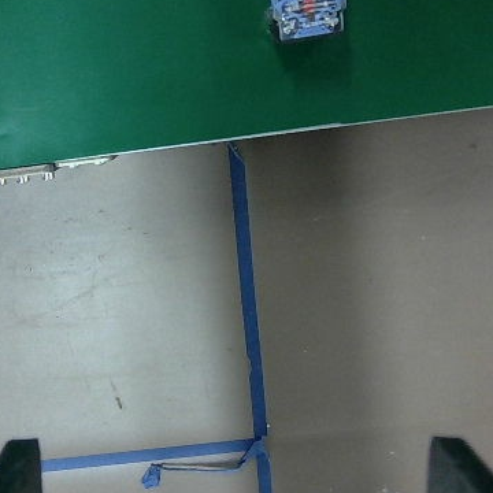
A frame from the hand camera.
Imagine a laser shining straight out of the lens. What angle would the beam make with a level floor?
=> 75 degrees.
